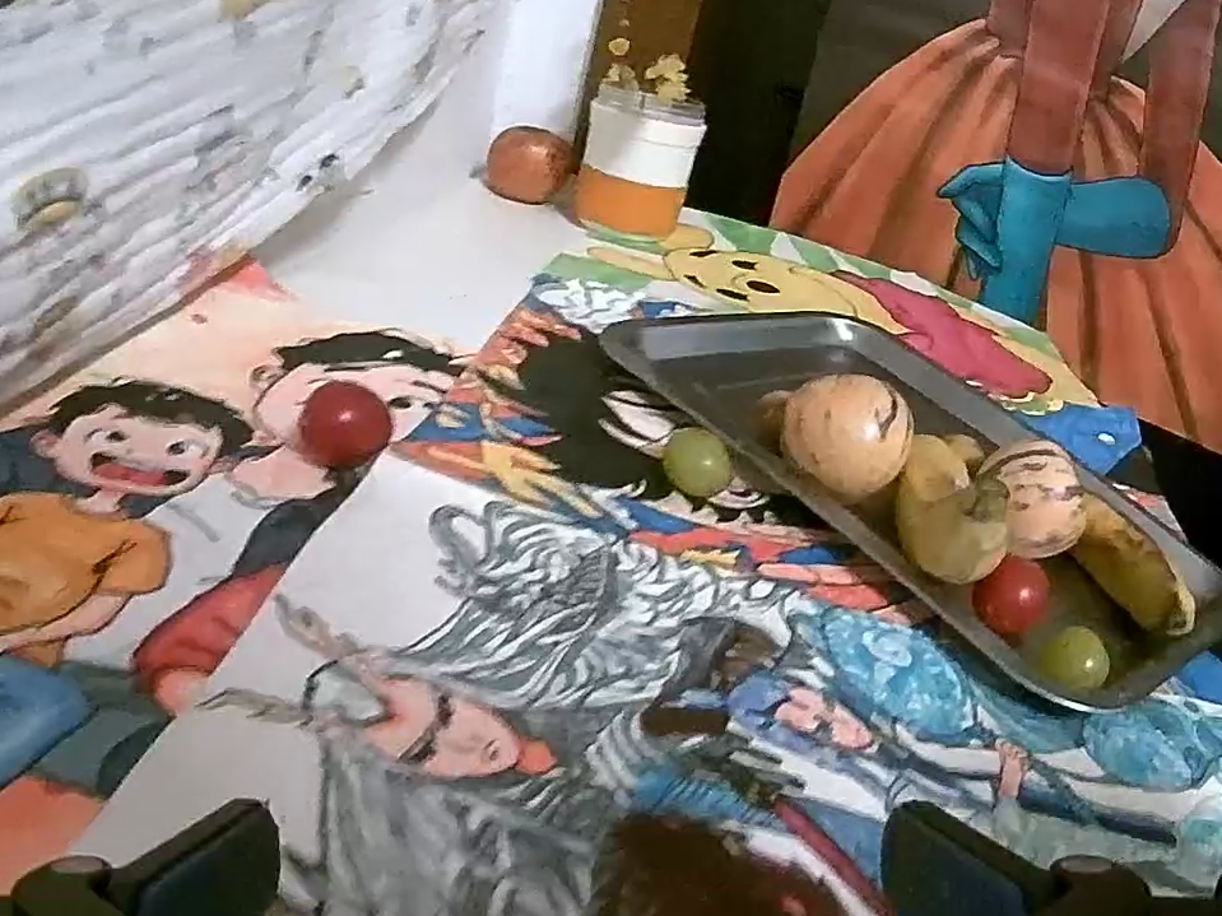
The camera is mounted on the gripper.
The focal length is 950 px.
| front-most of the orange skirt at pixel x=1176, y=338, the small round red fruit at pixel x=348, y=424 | small round red fruit |
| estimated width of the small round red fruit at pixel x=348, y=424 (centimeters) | 3.3 |
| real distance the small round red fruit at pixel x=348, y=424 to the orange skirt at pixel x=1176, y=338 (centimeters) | 93.7 |
